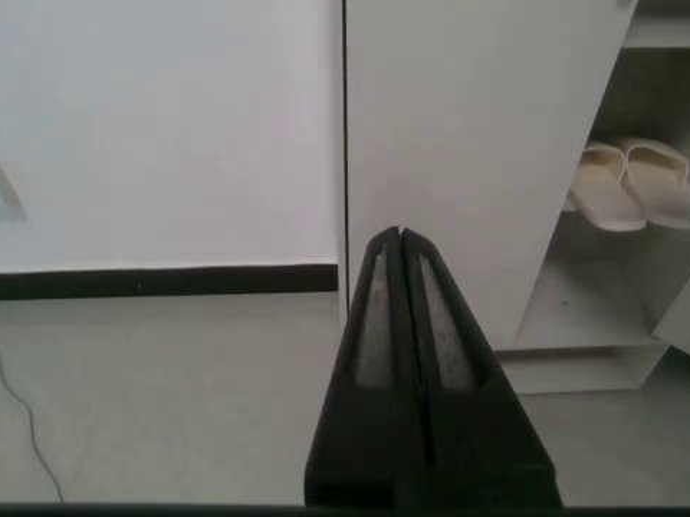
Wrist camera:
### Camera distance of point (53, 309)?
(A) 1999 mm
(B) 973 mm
B

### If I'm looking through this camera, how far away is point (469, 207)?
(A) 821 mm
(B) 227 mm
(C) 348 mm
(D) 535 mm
D

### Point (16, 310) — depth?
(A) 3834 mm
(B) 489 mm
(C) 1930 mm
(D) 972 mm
D

